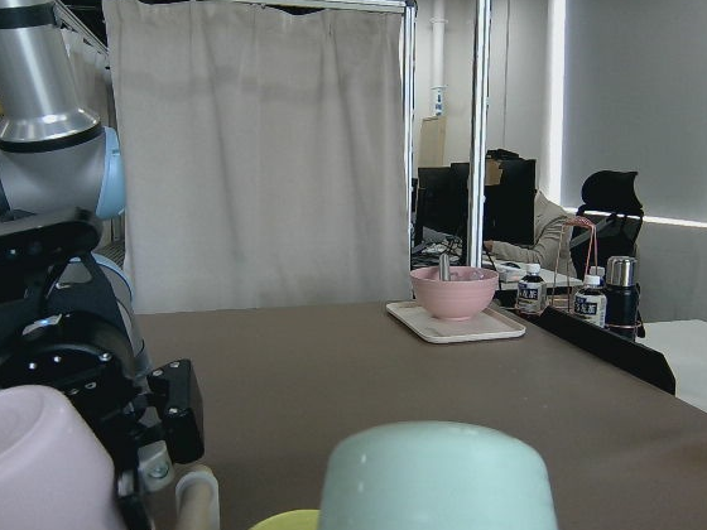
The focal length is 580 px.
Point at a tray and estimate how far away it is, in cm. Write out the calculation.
Location: (491, 323)
Endpoints: (399, 319), (524, 331)
Apparent size = sqrt((524 - 399)^2 + (331 - 319)^2) = 126 px
Physical size ≈ 25.6 cm
Depth = focal length * physical size / apparent size = 580 * 25.6 / 126 = 117.8 cm
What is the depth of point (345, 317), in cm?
130.8
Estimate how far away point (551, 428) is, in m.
0.744
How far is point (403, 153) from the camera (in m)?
1.998
